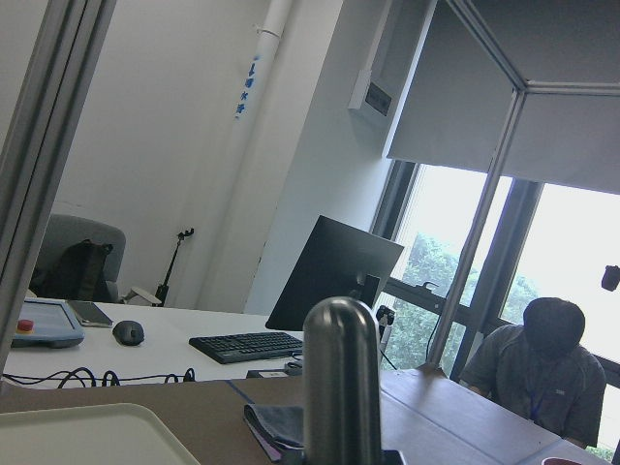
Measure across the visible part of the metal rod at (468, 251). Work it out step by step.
Physical size ~ 88.9 cm
Edges: (431, 366), (521, 91)
Size in the image = sqrt((521 - 431)**2 + (366 - 91)**2) = 289 px
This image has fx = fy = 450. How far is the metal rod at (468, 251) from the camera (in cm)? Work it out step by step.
Depth = focal length * physical size / size in the image = 450 * 88.9 / 289 = 138.4 cm
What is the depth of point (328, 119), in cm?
262.2
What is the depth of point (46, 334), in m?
0.96
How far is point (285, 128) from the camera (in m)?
2.56
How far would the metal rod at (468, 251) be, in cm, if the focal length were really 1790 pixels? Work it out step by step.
Depth = focal length * physical size / size in the image = 1790 * 88.9 / 289 = 550.6 cm
